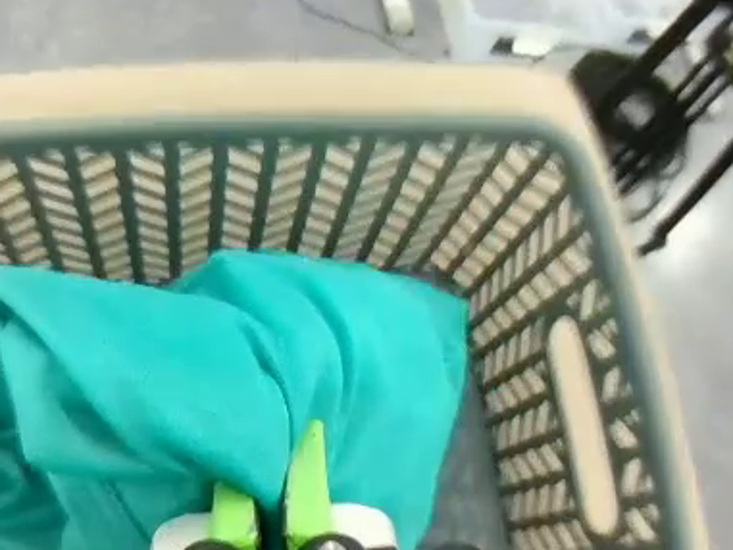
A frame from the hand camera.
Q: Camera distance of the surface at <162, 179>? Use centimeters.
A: 24.6 centimeters
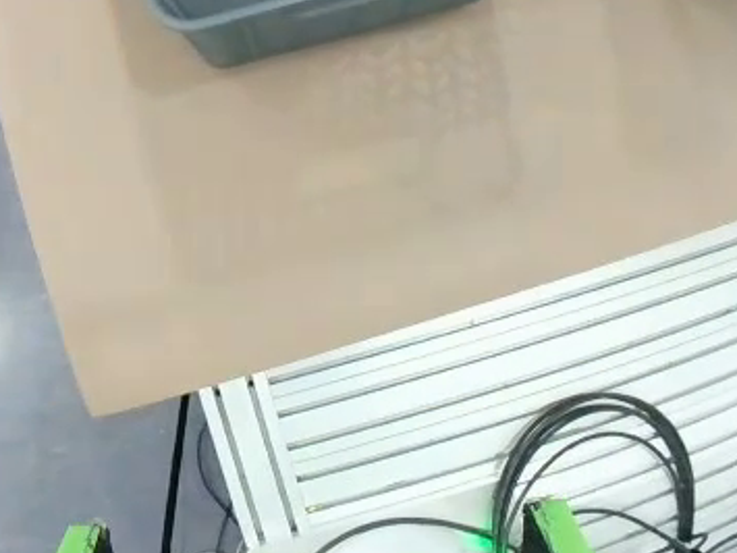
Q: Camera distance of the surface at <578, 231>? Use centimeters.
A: 49.3 centimeters
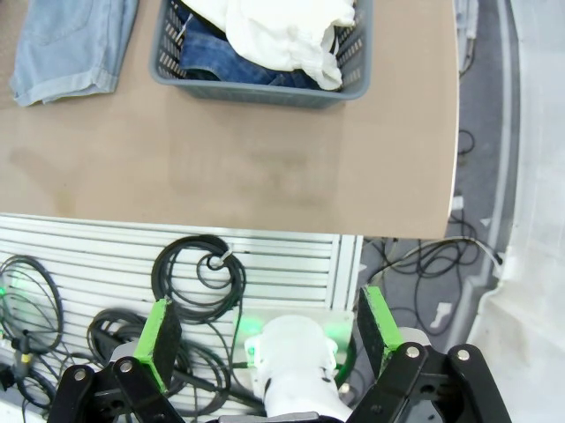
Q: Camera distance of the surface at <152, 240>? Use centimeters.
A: 58.1 centimeters
